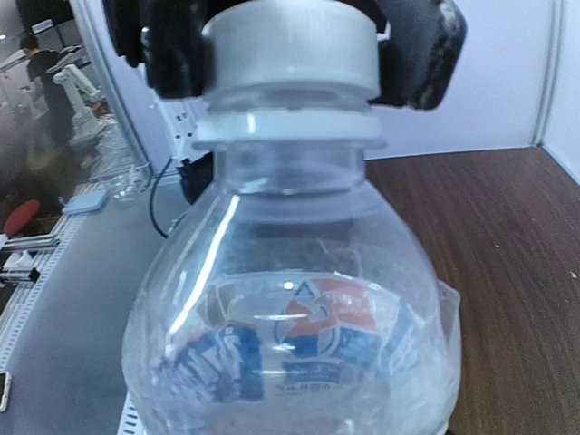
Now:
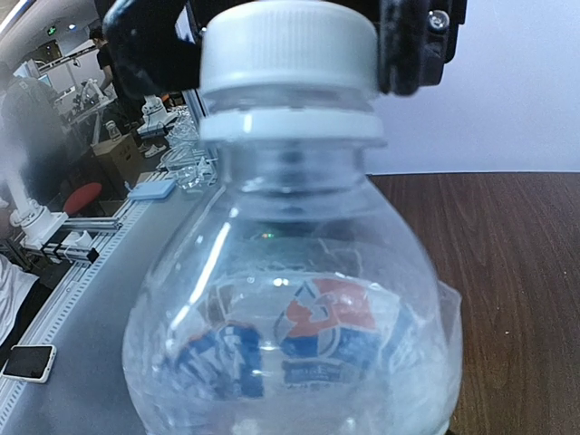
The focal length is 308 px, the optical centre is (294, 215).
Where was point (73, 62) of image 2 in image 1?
[4, 74]
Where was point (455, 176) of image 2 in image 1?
[382, 162]
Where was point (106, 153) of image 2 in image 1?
[41, 168]
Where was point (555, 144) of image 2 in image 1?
[483, 123]
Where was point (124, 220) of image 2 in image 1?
[61, 236]
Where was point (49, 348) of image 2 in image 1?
[3, 375]
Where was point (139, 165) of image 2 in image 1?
[73, 178]
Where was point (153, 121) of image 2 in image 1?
[84, 132]
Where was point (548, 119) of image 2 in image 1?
[474, 99]
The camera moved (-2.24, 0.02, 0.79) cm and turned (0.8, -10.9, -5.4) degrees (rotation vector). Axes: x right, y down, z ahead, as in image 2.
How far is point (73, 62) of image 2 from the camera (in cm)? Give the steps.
Same point in image 1: (4, 74)
Lens distortion: too large to triangulate
Depth ≈ 252.1 cm
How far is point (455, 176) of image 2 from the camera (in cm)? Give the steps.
Same point in image 1: (382, 162)
Lens distortion: too large to triangulate
Depth ≈ 56.6 cm
